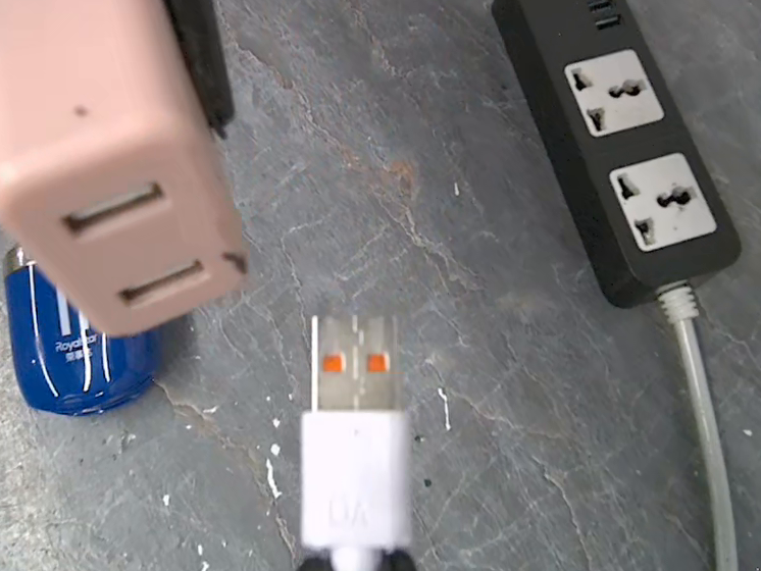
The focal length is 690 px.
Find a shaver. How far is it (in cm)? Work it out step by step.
Location: (77, 354)
Endpoints: (8, 319), (138, 397)
Apparent span = √((138 − 8)² + (397 − 319)²) = 152 px
Actual span ≈ 5.7 cm
Distance = focal length × actual span ÷ apparent span = 690 × 5.7 ÷ 152 = 25.9 cm
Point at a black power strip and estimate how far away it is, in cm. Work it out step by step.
Location: (610, 121)
Endpoints: (545, 146), (667, 89)
Apparent span = √((667 − 545)² + (146 − 89)²) = 135 px
Actual span ≈ 5.6 cm
Distance = focal length × actual span ÷ apparent span = 690 × 5.6 ÷ 135 = 28.6 cm
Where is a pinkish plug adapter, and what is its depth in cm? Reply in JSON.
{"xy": [93, 121], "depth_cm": 7.8}
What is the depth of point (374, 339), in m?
0.09
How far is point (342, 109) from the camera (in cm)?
32.8
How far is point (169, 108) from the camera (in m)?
0.08
